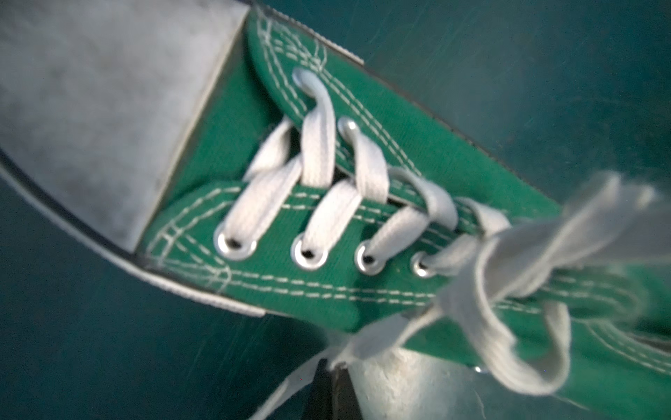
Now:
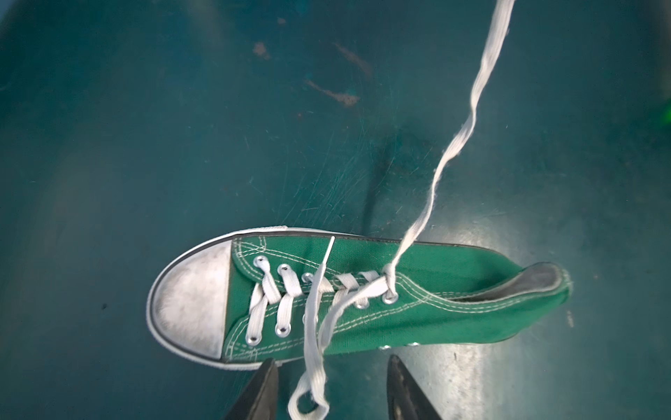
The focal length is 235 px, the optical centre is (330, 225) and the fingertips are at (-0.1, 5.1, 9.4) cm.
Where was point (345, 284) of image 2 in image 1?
[485, 227]
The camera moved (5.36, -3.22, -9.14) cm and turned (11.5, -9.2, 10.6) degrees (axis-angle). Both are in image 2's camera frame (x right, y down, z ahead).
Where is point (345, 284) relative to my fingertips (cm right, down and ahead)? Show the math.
Same point in image 1: (485, 227)
Lens distortion: small
Corrected for the turn = (485, 227) rotated by (-11.5, 9.2, -10.6) degrees = (550, 241)
Parallax in x = 550 - 345 = 205 px
Pixels from centre = 550 - 330 = 220 px
Depth = (focal length * move right - pixels from centre * move ahead) / parallax = (235 * 5.36 - 220 * (-9.14)) / 205 = (1259.6 - (-2010.8)) / 205 = 3270.4 / 205 = 16.0 cm
Right of the camera ~ 1.0 cm
Down from the camera ~ 3.8 cm
Offset = (right, down, depth) - fingertips = (1.0, 3.8, 16.0) - (-0.1, 5.1, 9.4) = (1.1, -1.3, 6.6) cm
Is that point where the fingertips would close? no
